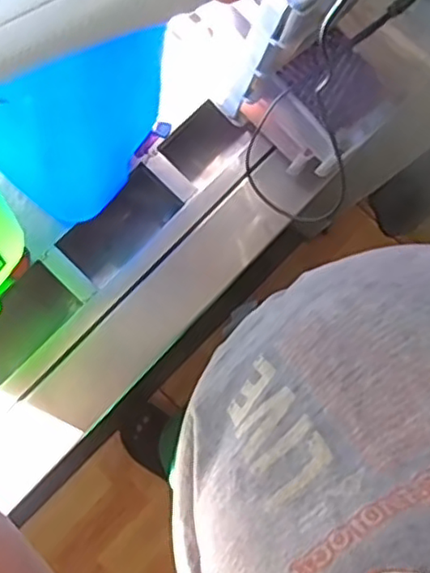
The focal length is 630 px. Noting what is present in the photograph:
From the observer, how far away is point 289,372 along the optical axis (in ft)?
1.183

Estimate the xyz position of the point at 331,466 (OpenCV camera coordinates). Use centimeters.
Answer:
(4.9, 7.8, 29.0)

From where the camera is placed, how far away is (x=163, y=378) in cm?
140.9

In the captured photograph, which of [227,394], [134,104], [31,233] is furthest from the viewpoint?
[31,233]

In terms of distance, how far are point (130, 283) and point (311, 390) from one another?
0.463 m

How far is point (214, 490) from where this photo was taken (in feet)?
1.126

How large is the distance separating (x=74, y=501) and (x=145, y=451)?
183mm

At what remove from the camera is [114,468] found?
4.456ft

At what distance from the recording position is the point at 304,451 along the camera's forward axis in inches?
12.22

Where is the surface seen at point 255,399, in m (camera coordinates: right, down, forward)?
(0.021, 0.063, 0.369)

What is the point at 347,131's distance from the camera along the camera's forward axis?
2.461 feet

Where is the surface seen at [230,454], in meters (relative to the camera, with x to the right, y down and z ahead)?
(0.007, 0.090, 0.352)

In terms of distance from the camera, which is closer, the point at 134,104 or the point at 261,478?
the point at 261,478

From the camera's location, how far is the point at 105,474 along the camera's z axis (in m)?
1.355

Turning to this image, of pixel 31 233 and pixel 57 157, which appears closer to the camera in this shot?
pixel 57 157

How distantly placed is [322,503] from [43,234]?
56.8cm

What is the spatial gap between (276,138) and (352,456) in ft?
1.872

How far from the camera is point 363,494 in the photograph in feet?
0.857

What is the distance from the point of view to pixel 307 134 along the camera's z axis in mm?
727

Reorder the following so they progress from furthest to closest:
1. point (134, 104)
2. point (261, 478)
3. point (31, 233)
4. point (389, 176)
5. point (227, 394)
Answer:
point (389, 176)
point (31, 233)
point (134, 104)
point (227, 394)
point (261, 478)

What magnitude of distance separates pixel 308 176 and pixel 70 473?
0.884 meters

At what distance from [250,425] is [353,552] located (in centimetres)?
12.5
